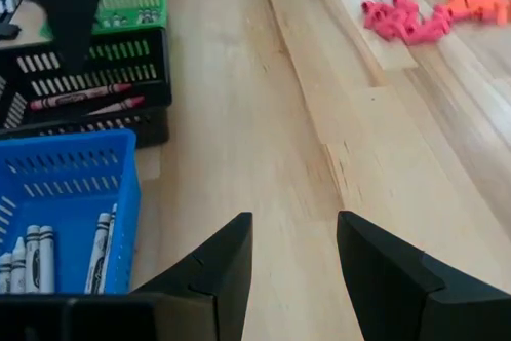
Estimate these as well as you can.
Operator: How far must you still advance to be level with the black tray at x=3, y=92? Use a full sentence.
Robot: Measured along the approach axis, the fingertips are short of the black tray at x=3, y=92 by 19.2 centimetres.
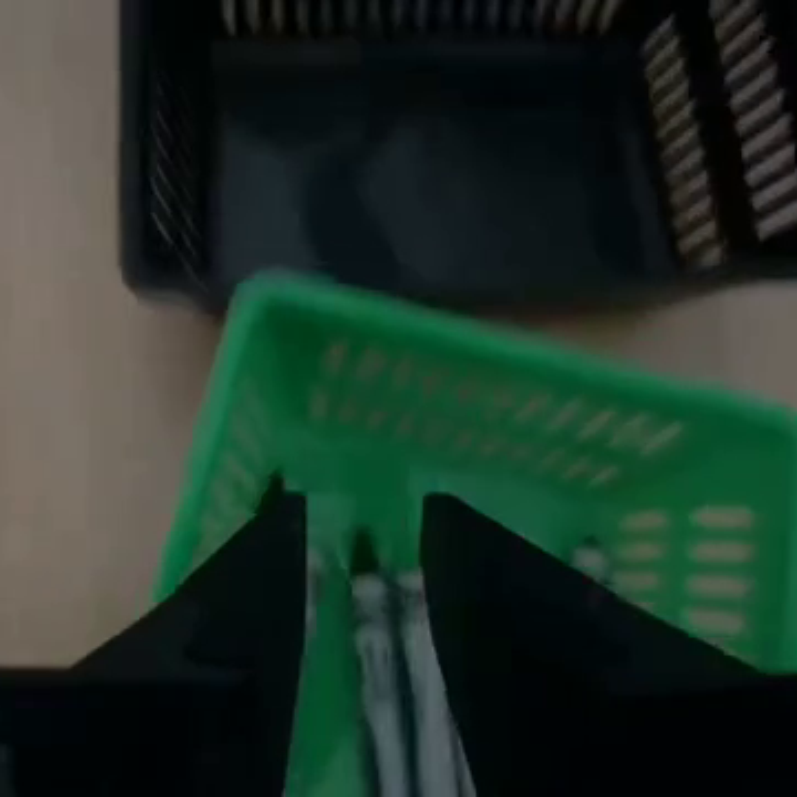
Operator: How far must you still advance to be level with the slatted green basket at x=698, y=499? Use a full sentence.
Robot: Measured along the approach axis, the fingertips are short of the slatted green basket at x=698, y=499 by 4.0 centimetres.
